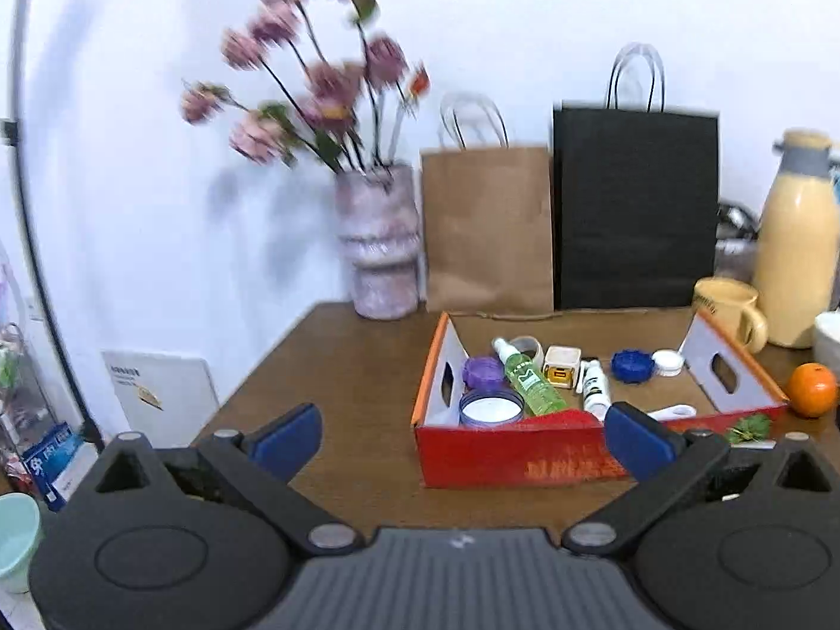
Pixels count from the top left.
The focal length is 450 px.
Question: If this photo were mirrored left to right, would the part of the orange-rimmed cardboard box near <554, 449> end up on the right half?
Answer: no

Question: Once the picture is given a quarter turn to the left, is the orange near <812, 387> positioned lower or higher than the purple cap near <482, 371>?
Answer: higher

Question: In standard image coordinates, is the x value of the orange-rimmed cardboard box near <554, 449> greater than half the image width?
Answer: yes

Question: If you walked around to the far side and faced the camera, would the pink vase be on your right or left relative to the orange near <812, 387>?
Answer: right

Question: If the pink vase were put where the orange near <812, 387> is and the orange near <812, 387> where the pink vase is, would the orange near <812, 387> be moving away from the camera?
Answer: yes

